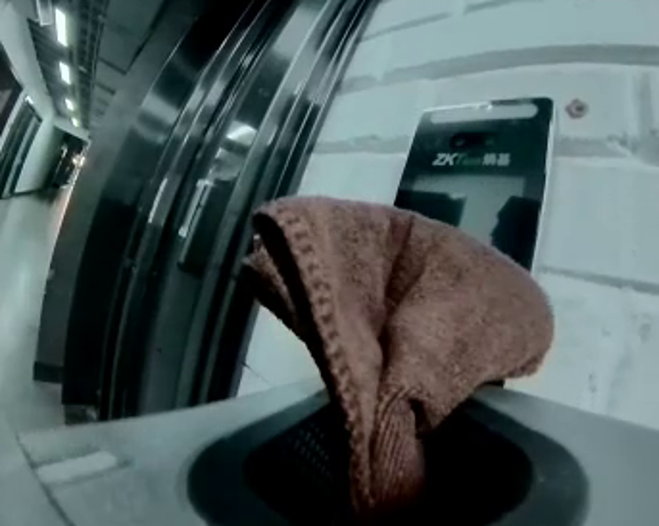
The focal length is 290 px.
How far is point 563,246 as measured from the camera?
101 mm

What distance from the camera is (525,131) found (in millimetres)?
98

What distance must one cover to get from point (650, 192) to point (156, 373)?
1.222 ft

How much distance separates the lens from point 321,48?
229 mm

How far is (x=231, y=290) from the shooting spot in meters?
0.231

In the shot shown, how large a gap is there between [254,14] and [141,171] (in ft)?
3.817

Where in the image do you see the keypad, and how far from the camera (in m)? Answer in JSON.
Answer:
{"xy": [473, 177], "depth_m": 0.112}

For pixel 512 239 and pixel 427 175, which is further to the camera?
pixel 427 175

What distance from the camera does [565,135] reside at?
0.344ft

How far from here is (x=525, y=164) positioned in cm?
9.7

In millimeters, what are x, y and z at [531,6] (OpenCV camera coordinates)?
(132, -179, 123)

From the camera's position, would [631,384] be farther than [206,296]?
No

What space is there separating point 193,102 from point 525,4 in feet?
4.255

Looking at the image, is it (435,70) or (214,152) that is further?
(214,152)

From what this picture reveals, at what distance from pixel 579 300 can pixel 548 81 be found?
4.83 inches

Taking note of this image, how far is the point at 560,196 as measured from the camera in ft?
0.344

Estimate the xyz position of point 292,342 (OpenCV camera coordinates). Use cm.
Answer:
(-2.6, 5.5, 20.4)

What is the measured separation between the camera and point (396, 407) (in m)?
0.068
